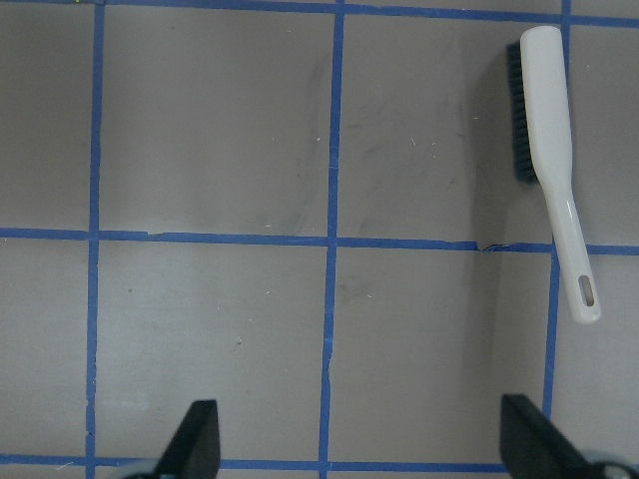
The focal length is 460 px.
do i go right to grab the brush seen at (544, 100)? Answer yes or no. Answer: yes
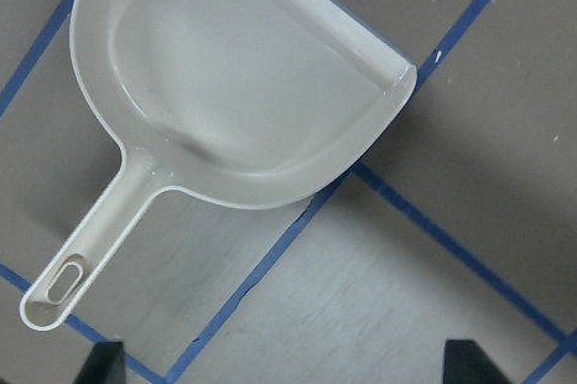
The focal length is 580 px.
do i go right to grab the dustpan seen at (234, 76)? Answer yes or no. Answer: no
